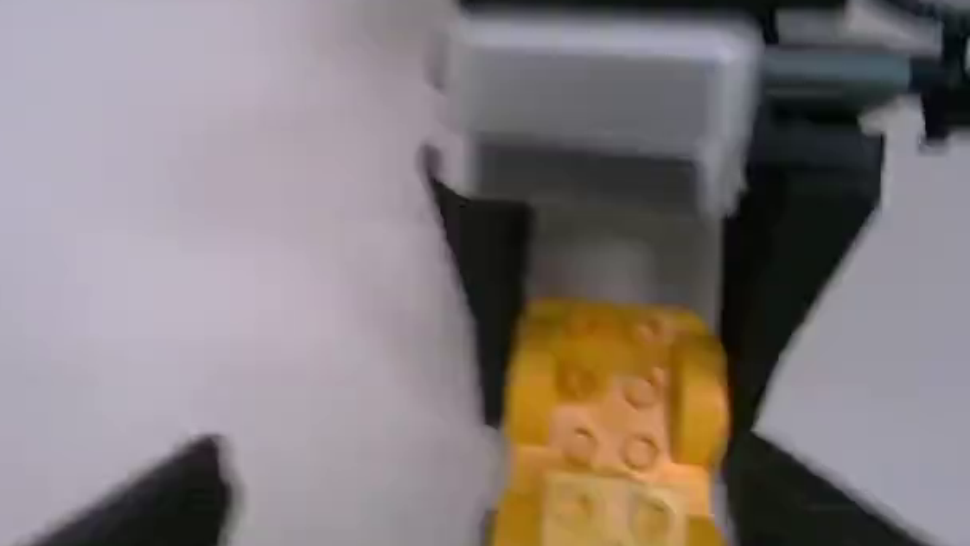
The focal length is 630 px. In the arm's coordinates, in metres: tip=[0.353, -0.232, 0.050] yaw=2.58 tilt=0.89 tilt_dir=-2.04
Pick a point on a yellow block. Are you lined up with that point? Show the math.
Yellow block: at (616, 404)
Going straight down, the gripper lands at: (502, 484)
Error right in the picture ≈ 0.028 m
Error up in the picture ≈ 0.018 m
Picture right, in the arm's axes = (cos(yaw), sin(yaw)) = (cos(2.58), sin(2.58)) = (-0.846, 0.533)
Picture up, in the arm's axes = (-sin(yaw), cos(yaw)) = (-0.533, -0.846)
Move = error right × picture right + error up × picture up = 0.028 × (-0.846, 0.533) + 0.018 × (-0.533, -0.846) = (-0.033, 0.000) m
Goal = tip + move = (0.353, -0.232) + (-0.033, 0.000) = (0.320, -0.232) m
Distance to move = √((-0.033)² + 0.000²) = 0.033 m
Lined up (within 0.02 m)? 0.033 ≥ 0.02, so no
